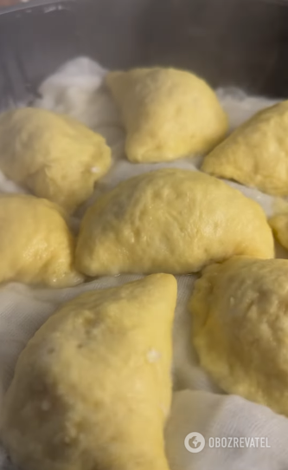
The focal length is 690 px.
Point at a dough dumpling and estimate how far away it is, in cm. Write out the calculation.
Position in the image: (169, 225)
Endpoints: (80, 234), (265, 217)
Span in pixels = sqrt((265 - 80)**2 + (234 - 217)**2) = 186 px
Real span ~ 8.5 cm
Depth = focal length * real span / span in pixels = 690 * 8.5 / 186 = 31.5 cm
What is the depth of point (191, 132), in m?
0.373
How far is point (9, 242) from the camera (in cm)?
31.2
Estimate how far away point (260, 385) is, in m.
0.277
